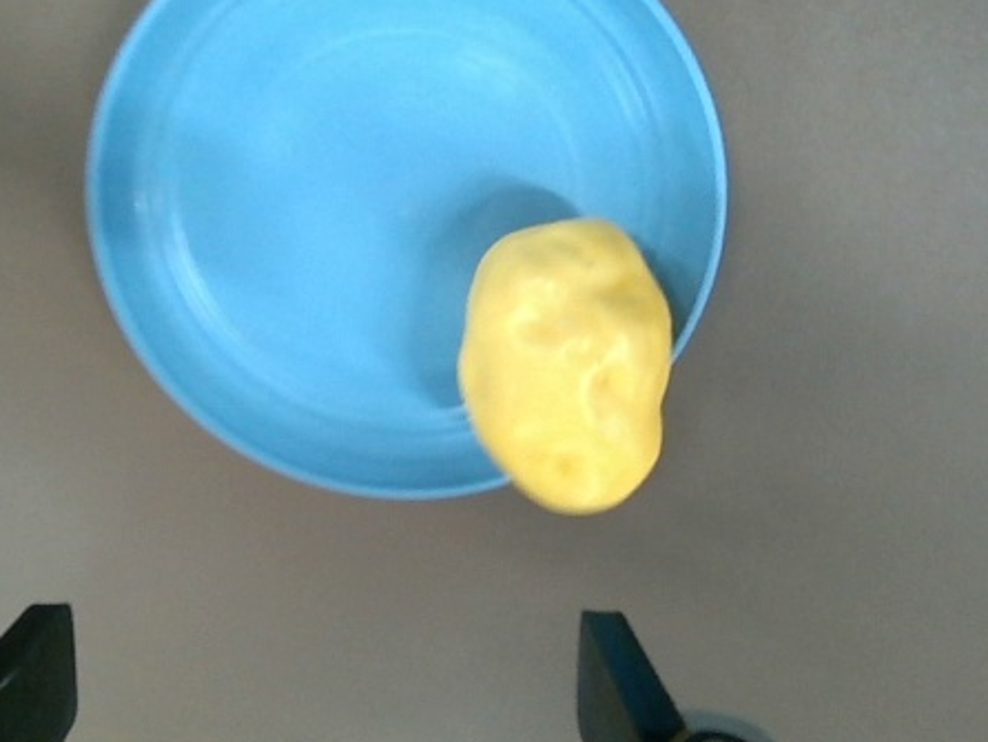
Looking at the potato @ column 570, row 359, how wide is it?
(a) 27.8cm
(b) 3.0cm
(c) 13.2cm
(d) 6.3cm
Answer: d
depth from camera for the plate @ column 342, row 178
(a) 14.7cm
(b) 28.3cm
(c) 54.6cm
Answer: b
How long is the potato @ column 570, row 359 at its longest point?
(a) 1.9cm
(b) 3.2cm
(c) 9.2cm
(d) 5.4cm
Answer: c
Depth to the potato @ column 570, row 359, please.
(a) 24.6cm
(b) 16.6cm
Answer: a
